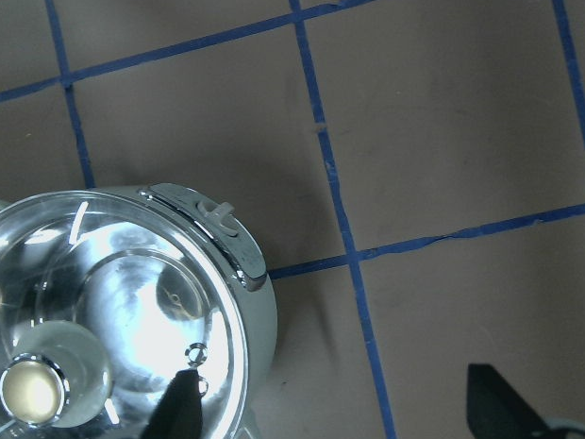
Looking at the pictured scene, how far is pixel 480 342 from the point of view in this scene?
410 millimetres

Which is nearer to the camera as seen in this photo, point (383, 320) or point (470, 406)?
point (470, 406)

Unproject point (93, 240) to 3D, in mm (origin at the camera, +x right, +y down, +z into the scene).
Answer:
(-174, 18, 385)

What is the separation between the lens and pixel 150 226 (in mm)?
316

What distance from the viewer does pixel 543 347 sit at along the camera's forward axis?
0.403m

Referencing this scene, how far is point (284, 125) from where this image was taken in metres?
0.422

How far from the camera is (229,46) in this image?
424mm

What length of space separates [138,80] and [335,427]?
0.395m

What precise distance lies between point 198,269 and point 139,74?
23.4 cm

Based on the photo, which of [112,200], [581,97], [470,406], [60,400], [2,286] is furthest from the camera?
[581,97]

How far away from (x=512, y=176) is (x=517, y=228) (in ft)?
0.162

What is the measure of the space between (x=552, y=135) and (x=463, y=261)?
14.1cm

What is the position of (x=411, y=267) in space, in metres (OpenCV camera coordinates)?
(0.114, 0.046, 0.414)

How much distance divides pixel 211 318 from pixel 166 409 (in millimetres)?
282

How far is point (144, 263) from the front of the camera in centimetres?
39.7

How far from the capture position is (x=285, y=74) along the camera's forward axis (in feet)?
1.376

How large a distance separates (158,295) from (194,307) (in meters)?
0.035

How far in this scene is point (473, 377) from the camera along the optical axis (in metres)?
0.139

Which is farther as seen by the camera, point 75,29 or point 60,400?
point 75,29

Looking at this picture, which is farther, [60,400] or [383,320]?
[383,320]

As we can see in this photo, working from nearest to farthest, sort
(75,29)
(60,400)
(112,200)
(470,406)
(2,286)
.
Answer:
(470,406)
(60,400)
(112,200)
(2,286)
(75,29)

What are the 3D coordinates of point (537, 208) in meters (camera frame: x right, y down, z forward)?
(0.227, -0.010, 0.398)

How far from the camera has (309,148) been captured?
16.56 inches
